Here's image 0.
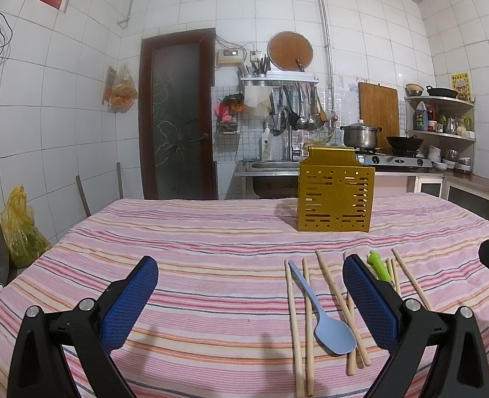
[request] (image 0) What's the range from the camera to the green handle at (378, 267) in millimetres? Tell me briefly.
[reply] 265 mm.
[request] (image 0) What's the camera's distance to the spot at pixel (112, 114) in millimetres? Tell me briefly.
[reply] 1602 mm, roughly.
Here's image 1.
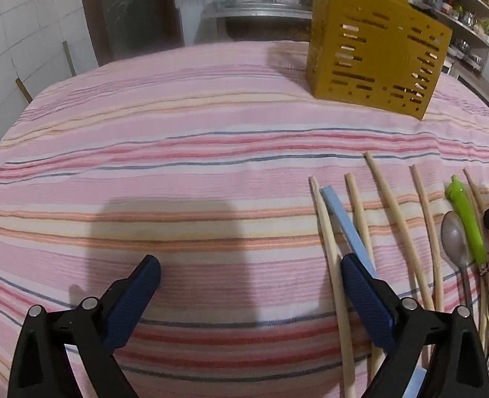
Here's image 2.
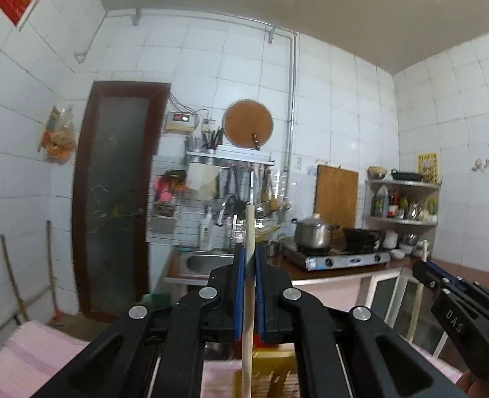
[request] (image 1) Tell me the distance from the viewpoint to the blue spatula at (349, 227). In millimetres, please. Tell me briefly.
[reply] Roughly 121 mm from the viewpoint.
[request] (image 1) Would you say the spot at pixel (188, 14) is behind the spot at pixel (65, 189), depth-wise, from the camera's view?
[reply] Yep.
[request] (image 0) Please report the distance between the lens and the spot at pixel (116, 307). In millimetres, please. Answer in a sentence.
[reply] It's roughly 66 mm from the lens.
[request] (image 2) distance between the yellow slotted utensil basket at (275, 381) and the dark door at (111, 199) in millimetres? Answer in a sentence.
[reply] They're about 1526 mm apart.
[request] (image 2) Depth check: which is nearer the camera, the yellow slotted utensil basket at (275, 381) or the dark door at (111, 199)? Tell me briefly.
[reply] The yellow slotted utensil basket.
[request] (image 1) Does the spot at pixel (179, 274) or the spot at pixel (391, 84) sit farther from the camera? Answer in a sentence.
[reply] It's the spot at pixel (391, 84).
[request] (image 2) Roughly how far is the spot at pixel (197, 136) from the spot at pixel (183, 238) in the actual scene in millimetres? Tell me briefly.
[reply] Approximately 700 mm.
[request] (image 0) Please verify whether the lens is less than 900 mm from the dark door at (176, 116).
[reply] Nope.
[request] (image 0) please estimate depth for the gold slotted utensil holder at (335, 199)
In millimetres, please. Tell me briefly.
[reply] Depth: 408 mm.
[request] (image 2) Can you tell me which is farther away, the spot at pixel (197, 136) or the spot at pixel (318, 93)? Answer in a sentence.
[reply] The spot at pixel (318, 93) is farther.
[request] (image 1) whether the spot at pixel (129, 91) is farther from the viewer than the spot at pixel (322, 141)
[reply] Yep.
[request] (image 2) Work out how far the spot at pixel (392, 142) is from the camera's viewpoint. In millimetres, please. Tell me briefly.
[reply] 1938 mm from the camera.
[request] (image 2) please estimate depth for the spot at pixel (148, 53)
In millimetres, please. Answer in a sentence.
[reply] I'd estimate 1380 mm.
